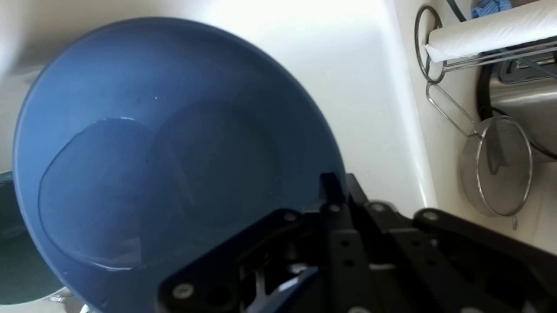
Query: From the camera's point of view, is the blue bowl at <209, 86> more than 300 mm away? Reply YES or NO.
Result: NO.
Query: Which has more distance from the camera: the strainer at <496, 169> or the sink at <365, 108>?
Result: It would be the strainer.
Query: Where along the depth axis is the spot at pixel <415, 181>, counting from the camera? No need to be exact.
Result: 500 mm.
Query: Compute the norm of the vector from the blue bowl at <209, 86> to the sink at <365, 108>. No need to be exact.
Result: The distance is about 323 mm.
Query: is the spot at pixel <386, 204> more distant from the lens than the spot at pixel <126, 264>
Reply YES or NO.
Result: NO.
Query: I want the one farther from the camera, the spot at pixel <365, 96> or the spot at pixel <151, 100>.
Result: The spot at pixel <365, 96> is the more distant one.
Query: What is the Euclidean distance between the spot at pixel <31, 188> and the strainer at <496, 169>? No need to be exact.
Result: About 898 mm apart.
Query: Taking depth into account, what's the distance between the spot at pixel <126, 264> and the spot at pixel <386, 204>? No need to be exact.
Result: approx 153 mm
